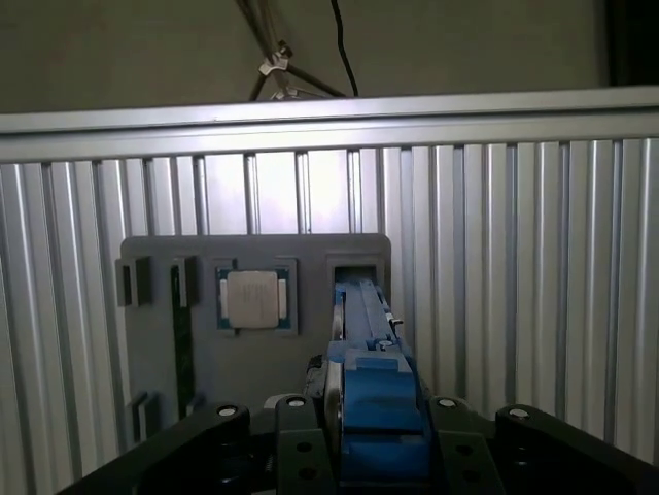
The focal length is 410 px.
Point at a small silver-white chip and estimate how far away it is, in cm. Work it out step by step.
Location: (252, 291)
Edge pixels: (252, 271), (252, 328)
Span in the image = 328 - 271 = 57 px
Real span ≈ 4.2 cm
Depth = focal length × real span / span in the image = 410 × 4.2 / 57 = 30.2 cm
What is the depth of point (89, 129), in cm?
30.9
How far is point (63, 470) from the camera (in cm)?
32.7
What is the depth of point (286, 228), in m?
0.311
